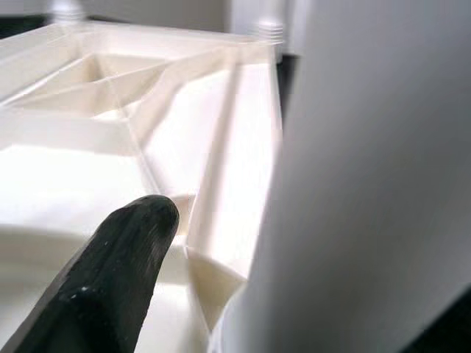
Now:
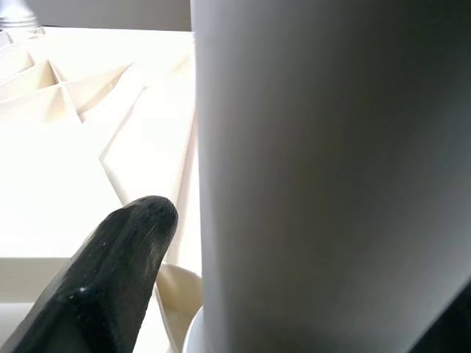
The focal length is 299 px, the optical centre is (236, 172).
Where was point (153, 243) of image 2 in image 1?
on the gripper
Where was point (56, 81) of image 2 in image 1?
[102, 76]
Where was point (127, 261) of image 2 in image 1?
on the gripper
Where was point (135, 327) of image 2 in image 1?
on the gripper
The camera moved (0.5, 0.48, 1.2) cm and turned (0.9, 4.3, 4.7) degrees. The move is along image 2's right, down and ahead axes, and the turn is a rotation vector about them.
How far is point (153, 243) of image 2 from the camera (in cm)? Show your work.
Match in image 1: it moves with the camera, so can't triangulate
Depth by eye ≈ 7.4 cm
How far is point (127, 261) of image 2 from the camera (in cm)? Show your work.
Match in image 1: it moves with the camera, so can't triangulate
Depth by eye ≈ 6.5 cm
